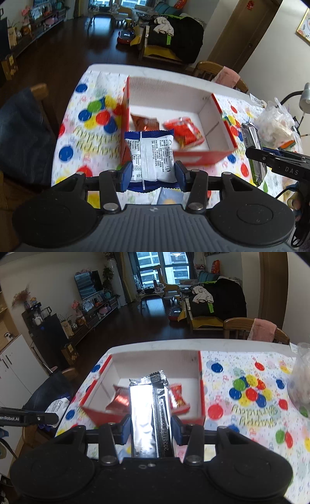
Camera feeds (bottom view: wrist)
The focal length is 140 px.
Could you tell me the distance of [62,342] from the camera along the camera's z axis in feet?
6.595

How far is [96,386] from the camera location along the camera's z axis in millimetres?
374

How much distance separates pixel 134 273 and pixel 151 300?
119.3 centimetres

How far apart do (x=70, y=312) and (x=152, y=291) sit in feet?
6.341

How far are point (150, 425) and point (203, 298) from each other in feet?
6.240

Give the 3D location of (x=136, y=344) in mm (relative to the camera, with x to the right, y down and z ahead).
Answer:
(-76, -191, 679)

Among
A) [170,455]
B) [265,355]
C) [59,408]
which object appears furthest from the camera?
[265,355]

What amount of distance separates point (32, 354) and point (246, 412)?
2258 mm

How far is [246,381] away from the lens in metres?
0.397

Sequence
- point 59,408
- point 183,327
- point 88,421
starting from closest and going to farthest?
point 59,408, point 88,421, point 183,327

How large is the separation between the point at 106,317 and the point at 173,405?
4027 mm

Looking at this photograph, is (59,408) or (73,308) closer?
(59,408)

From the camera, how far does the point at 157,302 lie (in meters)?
3.736

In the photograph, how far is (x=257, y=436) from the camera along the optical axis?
0.273 meters

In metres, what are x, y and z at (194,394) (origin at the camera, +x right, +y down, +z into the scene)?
(0.124, 0.030, 0.409)

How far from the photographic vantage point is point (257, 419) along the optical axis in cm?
30.3

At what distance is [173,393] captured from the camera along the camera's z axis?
387 mm

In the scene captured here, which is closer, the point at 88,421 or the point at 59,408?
the point at 59,408

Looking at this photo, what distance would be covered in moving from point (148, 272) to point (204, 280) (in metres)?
2.159

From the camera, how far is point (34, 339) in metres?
1.685

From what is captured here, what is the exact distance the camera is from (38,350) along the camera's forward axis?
6.015 feet

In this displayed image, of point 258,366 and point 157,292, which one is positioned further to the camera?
point 157,292

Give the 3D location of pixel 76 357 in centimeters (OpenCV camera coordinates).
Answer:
(-130.5, -46.3, 223.3)
